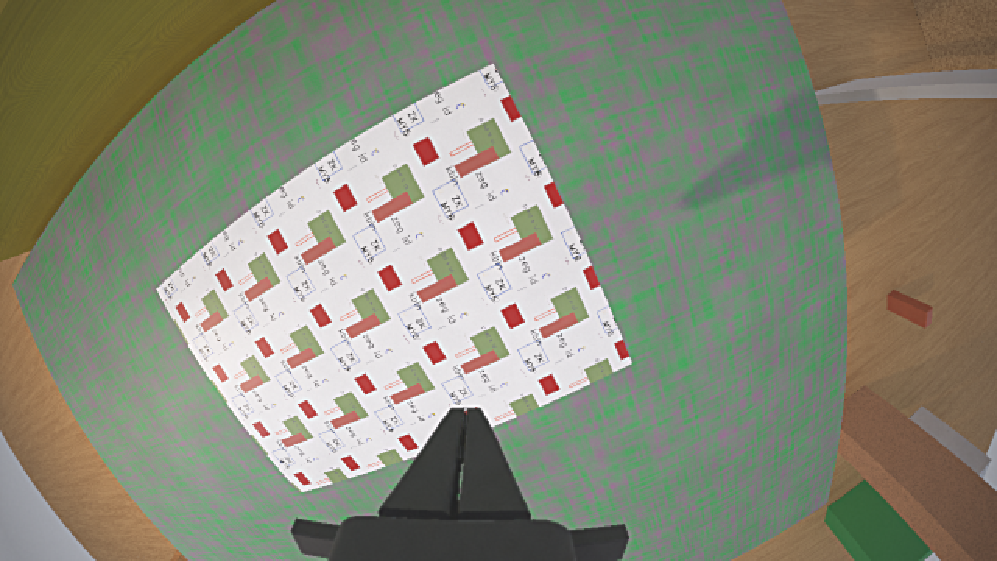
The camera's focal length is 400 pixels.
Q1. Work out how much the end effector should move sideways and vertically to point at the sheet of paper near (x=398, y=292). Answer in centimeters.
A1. 4.7 cm to the left and 1.8 cm up

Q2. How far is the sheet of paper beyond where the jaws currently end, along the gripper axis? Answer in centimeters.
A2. 10.0 cm

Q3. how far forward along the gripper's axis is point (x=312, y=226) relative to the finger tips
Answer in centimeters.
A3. 10.0 cm

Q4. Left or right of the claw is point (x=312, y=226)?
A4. left

